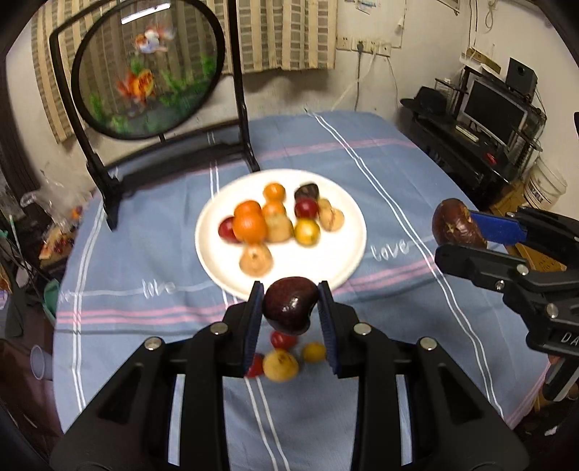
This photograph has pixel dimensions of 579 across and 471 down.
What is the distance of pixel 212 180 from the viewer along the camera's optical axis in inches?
17.37

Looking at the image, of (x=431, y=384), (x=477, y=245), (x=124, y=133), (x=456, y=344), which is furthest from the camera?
(x=124, y=133)

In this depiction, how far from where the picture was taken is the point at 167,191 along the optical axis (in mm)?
420

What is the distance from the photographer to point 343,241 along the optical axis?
0.330 m

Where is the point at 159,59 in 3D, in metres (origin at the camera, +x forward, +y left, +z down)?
(0.246, 0.222, -0.290)

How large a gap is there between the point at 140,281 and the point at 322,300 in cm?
31.5

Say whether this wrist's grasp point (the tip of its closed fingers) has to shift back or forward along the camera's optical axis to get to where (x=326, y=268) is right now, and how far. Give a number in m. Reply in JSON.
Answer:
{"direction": "forward", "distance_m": 0.175}

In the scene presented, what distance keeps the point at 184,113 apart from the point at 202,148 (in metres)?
0.090

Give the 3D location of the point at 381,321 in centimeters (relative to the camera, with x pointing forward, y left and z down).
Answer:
(25.3, -11.9, 12.0)

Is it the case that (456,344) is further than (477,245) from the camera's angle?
Yes

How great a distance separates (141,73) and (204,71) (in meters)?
0.118

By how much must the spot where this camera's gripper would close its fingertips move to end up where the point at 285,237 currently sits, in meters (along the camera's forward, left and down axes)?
(0.185, 0.005, -0.024)

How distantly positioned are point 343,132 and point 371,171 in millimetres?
162

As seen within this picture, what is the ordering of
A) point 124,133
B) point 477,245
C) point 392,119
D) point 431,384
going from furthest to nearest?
point 392,119 → point 124,133 → point 477,245 → point 431,384

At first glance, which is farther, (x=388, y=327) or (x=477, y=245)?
(x=388, y=327)

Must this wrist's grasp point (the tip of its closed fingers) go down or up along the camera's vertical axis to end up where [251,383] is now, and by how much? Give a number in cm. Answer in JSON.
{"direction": "down", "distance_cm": 14.7}

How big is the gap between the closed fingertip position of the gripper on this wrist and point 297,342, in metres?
0.155

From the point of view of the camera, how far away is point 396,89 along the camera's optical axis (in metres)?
1.017

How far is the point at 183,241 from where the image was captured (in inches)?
13.31

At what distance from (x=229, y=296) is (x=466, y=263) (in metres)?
0.269

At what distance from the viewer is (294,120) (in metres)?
0.575

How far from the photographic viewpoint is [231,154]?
0.452 metres

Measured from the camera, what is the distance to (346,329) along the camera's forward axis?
8.0 cm

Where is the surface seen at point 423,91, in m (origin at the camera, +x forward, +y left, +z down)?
(0.870, -0.729, -0.752)

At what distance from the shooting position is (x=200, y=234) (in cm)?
31.4

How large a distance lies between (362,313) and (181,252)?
11.16 inches
